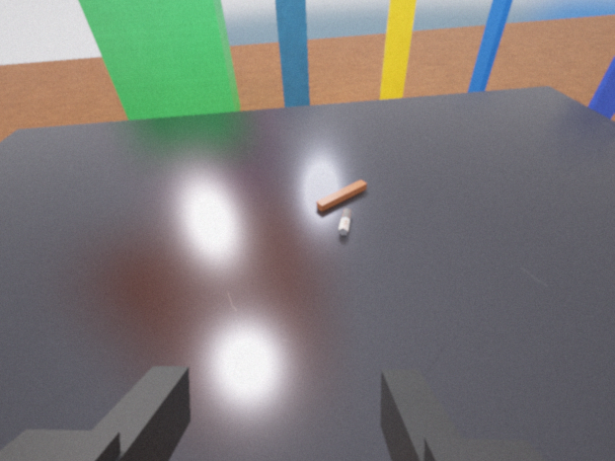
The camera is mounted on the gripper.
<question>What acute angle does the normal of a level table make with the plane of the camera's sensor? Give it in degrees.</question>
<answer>42</answer>
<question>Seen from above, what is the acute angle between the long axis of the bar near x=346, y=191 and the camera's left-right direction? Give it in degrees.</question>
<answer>36</answer>
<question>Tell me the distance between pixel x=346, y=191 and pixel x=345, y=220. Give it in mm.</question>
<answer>83</answer>
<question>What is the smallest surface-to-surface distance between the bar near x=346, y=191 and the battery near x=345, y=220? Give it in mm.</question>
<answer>29</answer>
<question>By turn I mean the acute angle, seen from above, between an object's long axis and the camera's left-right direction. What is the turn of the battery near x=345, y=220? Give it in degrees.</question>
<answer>77</answer>
